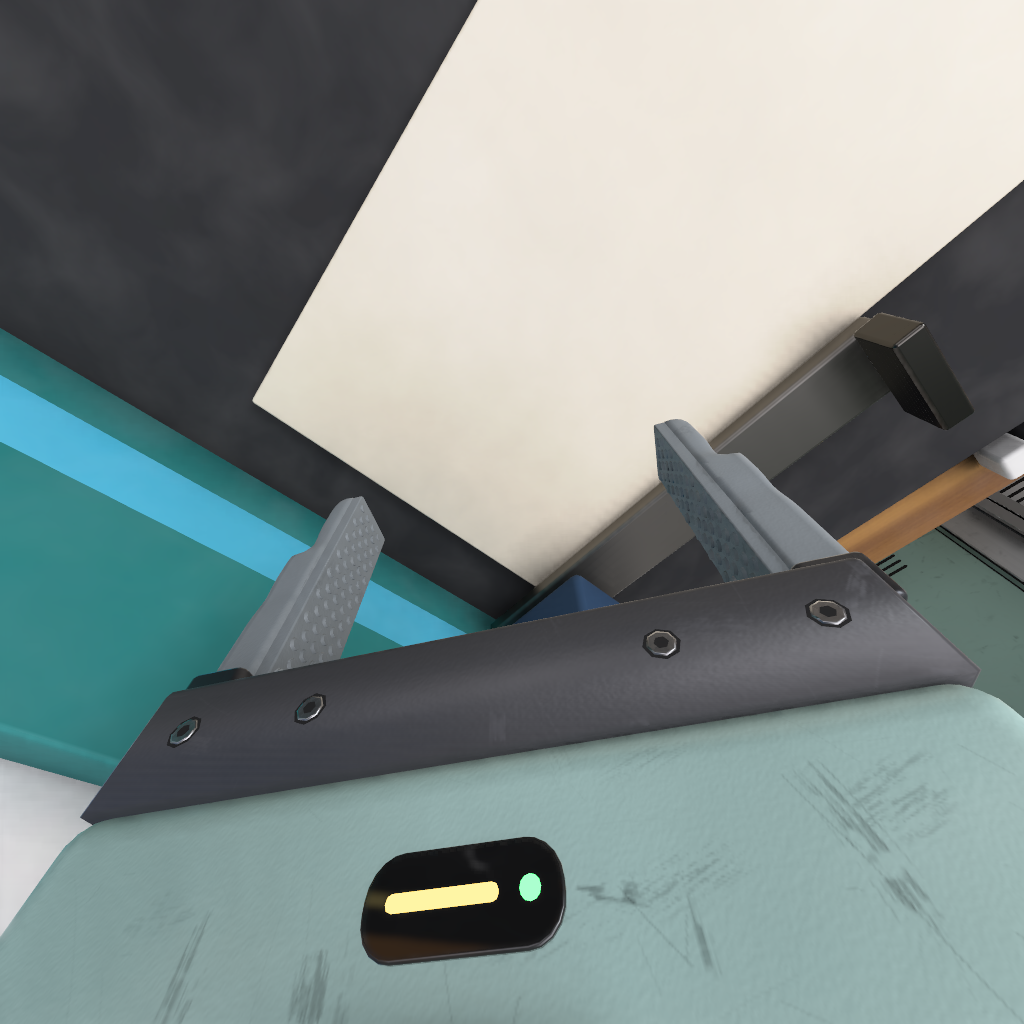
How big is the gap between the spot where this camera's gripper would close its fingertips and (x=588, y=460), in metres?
0.131

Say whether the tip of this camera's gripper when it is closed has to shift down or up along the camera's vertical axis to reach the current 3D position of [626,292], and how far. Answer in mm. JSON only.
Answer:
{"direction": "up", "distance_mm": 101}

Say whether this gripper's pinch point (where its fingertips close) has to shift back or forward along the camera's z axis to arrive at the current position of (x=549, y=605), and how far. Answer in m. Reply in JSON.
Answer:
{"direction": "forward", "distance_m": 0.130}

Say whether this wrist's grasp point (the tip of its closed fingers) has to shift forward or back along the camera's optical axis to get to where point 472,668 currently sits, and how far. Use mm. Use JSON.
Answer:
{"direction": "back", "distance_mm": 90}

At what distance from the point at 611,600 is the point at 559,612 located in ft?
0.133

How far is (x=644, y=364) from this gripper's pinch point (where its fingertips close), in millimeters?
135

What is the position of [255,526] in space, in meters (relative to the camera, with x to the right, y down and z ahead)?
(-0.150, 0.008, 0.257)

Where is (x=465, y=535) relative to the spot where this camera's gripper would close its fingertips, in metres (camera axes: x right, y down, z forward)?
(-0.031, 0.025, 0.149)

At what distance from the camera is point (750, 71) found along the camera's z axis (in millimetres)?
177

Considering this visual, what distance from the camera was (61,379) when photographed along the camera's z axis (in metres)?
0.235

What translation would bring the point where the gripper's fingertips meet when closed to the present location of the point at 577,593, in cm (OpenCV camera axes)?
(4.1, 5.9, 11.5)

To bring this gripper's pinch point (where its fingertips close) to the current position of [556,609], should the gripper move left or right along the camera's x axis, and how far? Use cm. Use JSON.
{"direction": "right", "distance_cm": 2.9}

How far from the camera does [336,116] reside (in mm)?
187

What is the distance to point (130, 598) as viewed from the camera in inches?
7.45

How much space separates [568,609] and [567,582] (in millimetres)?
22

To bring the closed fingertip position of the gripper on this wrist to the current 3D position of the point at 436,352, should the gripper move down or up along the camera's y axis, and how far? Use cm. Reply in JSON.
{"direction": "up", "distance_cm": 7.6}

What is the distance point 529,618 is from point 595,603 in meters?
0.049

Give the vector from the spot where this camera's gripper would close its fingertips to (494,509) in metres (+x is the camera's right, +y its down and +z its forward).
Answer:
(-0.011, 0.007, 0.138)

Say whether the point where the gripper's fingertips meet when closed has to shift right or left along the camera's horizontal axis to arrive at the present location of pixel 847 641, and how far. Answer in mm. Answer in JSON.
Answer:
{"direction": "right", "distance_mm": 40}

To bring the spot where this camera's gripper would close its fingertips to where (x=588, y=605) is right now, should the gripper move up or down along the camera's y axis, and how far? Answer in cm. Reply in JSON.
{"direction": "down", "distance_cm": 6.4}
